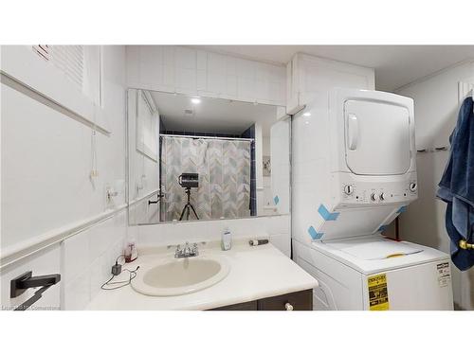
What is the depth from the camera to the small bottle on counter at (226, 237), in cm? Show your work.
Edges: (226, 227), (226, 250)
Physical span parallel to the image plane ≈ 17.6 cm
Apparent span = 250 − 227 = 23 px
Focal length ≈ 180 px
Distance = focal length × physical span ÷ apparent span = 180 × 17.6 ÷ 23 = 137.7 cm
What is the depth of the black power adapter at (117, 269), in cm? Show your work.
Edges: (116, 261), (116, 275)
Physical span parallel to the image plane ≈ 7.7 cm
Apparent span = 275 − 261 = 14 px
Distance = focal length × physical span ÷ apparent span = 180 × 7.7 ÷ 14 = 99.0 cm
